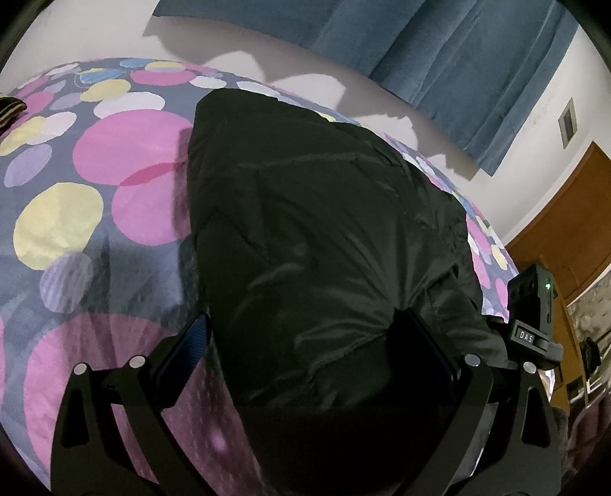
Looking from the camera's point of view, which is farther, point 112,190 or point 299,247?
point 112,190

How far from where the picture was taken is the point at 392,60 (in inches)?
18.51

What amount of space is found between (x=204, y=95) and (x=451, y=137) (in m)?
0.835

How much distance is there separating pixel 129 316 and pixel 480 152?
1.176 m

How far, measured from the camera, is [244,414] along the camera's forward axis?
0.081m

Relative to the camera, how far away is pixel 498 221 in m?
1.424

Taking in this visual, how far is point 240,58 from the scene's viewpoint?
0.487m

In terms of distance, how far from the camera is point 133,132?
0.198 meters

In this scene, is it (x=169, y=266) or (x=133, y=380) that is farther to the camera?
(x=169, y=266)

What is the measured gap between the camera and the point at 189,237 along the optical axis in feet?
0.541

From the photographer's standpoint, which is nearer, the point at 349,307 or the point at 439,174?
the point at 349,307

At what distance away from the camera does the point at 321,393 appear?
7.7cm

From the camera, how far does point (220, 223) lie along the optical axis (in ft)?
0.376

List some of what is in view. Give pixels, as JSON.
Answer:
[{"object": "blue curtain", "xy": [439, 57]}]

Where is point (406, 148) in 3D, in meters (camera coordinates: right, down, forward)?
(0.325, -0.319, 0.664)

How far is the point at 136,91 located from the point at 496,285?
0.852m

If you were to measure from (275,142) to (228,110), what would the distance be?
68 millimetres

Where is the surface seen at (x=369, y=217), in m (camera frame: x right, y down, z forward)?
(0.034, -0.015, 0.122)
